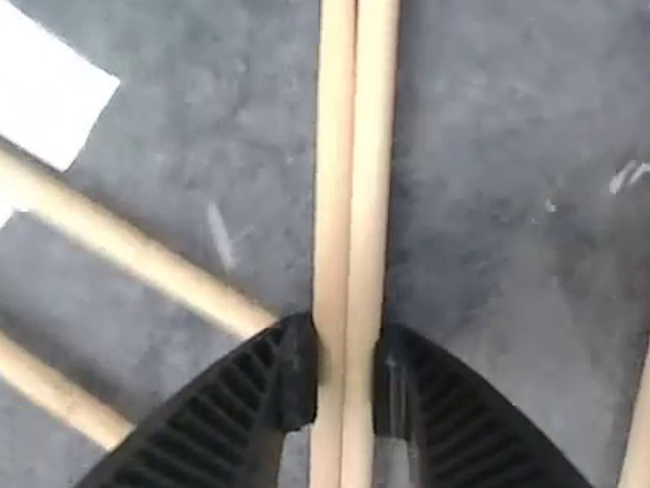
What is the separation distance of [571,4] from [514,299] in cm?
5.0

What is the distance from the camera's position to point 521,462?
0.307 ft

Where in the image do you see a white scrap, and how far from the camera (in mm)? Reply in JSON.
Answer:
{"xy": [4, 71], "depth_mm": 117}

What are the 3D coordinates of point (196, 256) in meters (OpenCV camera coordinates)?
(-0.022, 0.002, 0.127)

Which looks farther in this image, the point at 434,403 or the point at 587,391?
the point at 587,391

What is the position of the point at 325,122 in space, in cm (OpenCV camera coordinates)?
(0.0, -1.9, 11.4)

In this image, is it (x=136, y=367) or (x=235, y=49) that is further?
(x=136, y=367)

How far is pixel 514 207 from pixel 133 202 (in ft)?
0.208

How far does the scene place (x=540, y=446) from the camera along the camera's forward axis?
0.313 ft

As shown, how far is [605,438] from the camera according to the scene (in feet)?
0.448

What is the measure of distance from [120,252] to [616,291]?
8.5 cm

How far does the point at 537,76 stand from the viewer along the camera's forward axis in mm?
111

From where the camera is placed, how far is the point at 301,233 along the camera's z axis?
0.408 ft

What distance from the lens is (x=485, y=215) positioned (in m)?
0.121

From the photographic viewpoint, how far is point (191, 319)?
0.132m

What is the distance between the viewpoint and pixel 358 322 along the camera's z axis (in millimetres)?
122

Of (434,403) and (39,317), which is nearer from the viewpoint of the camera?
(434,403)
